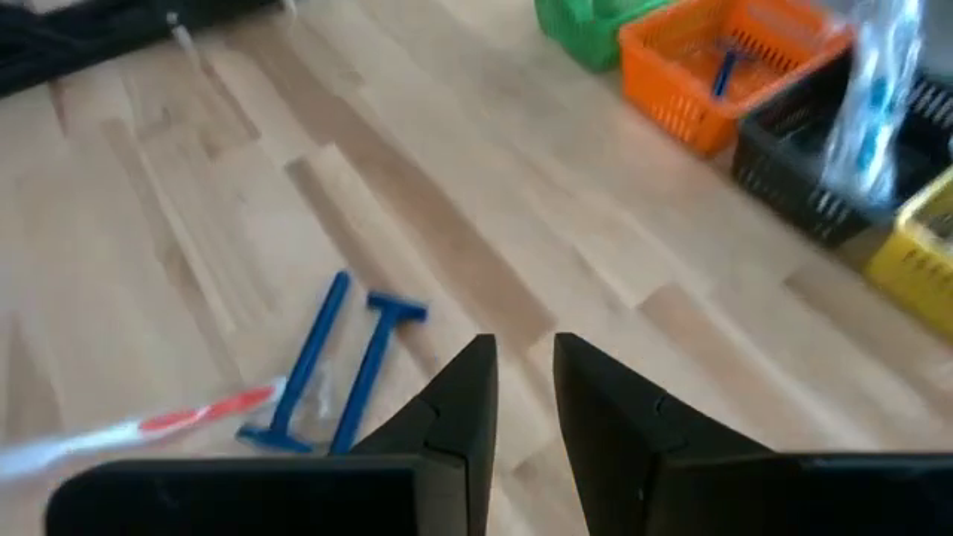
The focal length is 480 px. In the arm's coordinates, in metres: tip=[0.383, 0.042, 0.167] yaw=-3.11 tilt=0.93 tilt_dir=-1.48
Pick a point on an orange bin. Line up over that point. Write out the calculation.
Orange bin: at (782, 34)
Spot straight below the gripper: (532, 478)
Error right in the image ≈ 0.225 m
Error up in the image ≈ 0.339 m
Image right, in the arm's axes = (cos(yaw), sin(yaw)) = (cos(-3.11), sin(-3.11)) = (-1.000, -0.032)
Image up, in the arm's axes = (-sin(yaw), cos(yaw)) = (0.032, -1.000)
Move = error right · image right + error up · image up = 0.225 · (-1.000, -0.032) + 0.339 · (0.032, -1.000) = (-0.214, -0.346) m
Target = tip + move = (0.383, 0.042) + (-0.214, -0.346) = (0.169, -0.304) m
Length of the move = √((-0.214)² + (-0.346)²) = 0.407 m
Lined up before moving (within 0.02 m)? 0.407 ≥ 0.02, so no
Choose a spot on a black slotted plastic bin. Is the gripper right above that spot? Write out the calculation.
Black slotted plastic bin: at (785, 128)
Spot straight below the gripper: (532, 478)
Error right in the image ≈ 0.208 m
Error up in the image ≈ 0.250 m
Image right, in the arm's axes = (cos(yaw), sin(yaw)) = (cos(-3.11), sin(-3.11)) = (-1.000, -0.032)
Image up, in the arm's axes = (-sin(yaw), cos(yaw)) = (0.032, -1.000)
Move = error right · image right + error up · image up = 0.208 · (-1.000, -0.032) + 0.250 · (0.032, -1.000) = (-0.200, -0.257) m
Target = tip + move = (0.383, 0.042) + (-0.200, -0.257) = (0.183, -0.215) m
Length of the move = √((-0.200)² + (-0.257)²) = 0.326 m
Lined up (within 0.02 m)? 0.326 ≥ 0.02, so no
